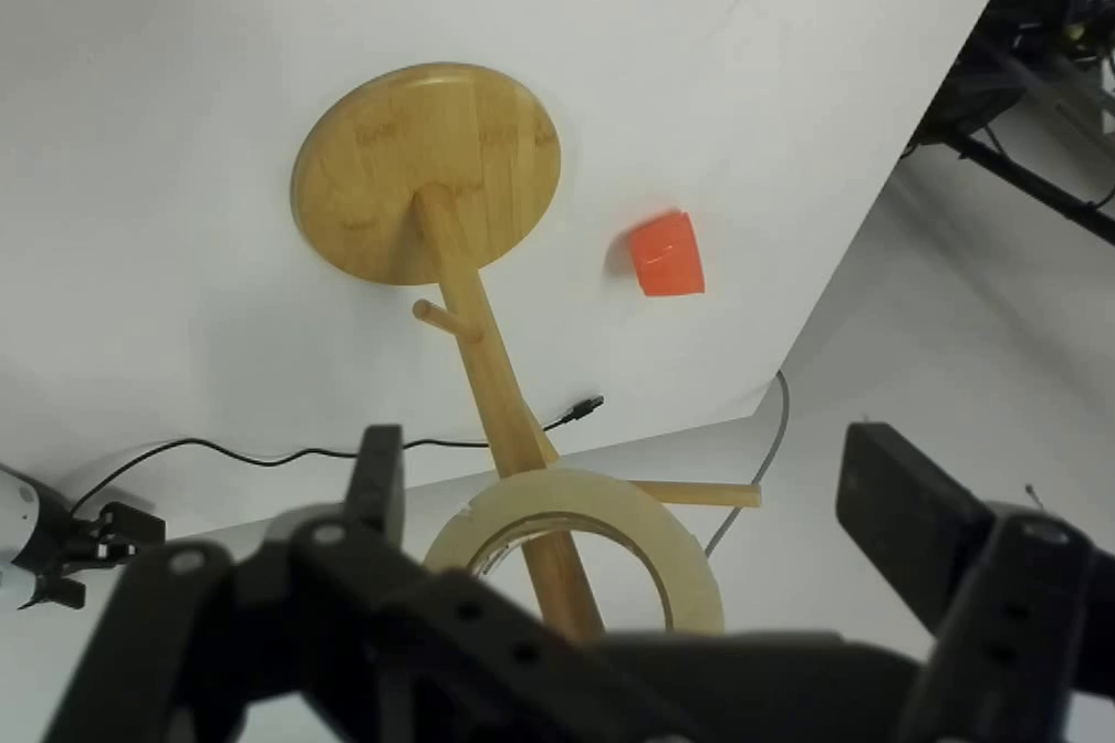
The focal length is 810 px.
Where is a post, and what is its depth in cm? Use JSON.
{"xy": [492, 372], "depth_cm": 40.0}
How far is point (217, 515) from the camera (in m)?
0.762
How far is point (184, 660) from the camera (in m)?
0.091
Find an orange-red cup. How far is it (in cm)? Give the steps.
Pixel: (667, 253)
Opposite edges: (656, 217), (672, 296)
Apparent size = sqrt((672 - 656)**2 + (296 - 217)**2) = 81 px
True size ~ 5.7 cm
Distance from the camera = focal length * true size / apparent size = 810 * 5.7 / 81 = 57.0 cm
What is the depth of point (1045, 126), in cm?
102.7
